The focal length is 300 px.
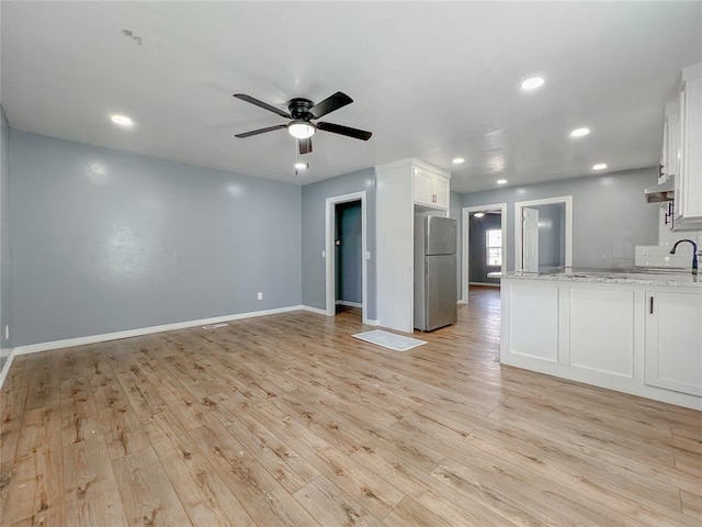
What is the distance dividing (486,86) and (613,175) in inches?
176

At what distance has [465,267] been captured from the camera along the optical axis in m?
7.02

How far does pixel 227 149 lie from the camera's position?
4078mm

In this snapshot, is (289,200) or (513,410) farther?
(289,200)

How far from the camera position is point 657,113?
2.98m

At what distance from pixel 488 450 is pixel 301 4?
2816 mm

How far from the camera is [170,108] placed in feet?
9.49

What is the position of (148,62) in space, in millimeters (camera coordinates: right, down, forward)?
(-1473, -1465, 2193)

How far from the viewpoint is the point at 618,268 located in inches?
200

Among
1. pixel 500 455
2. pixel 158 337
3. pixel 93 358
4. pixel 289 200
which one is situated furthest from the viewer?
pixel 289 200

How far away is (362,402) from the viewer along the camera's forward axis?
2.45 metres

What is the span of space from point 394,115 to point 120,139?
3365mm

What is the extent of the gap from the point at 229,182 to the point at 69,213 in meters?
2.16

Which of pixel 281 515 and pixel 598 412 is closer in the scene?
pixel 281 515

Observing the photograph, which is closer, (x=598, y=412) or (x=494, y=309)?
(x=598, y=412)

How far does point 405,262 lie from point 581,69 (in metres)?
2.88

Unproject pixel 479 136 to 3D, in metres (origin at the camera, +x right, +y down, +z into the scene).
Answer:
(1.54, -1.51, 3.60)

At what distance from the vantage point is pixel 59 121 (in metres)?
3.20

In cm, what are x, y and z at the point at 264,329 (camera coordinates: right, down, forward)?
(-134, 103, 469)

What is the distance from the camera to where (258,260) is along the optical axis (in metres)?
5.61

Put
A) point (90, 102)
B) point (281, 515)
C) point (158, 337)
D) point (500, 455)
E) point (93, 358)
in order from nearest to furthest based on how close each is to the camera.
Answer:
1. point (281, 515)
2. point (500, 455)
3. point (90, 102)
4. point (93, 358)
5. point (158, 337)

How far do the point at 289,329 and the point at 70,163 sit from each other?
3.56m

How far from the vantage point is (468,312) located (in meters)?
6.07
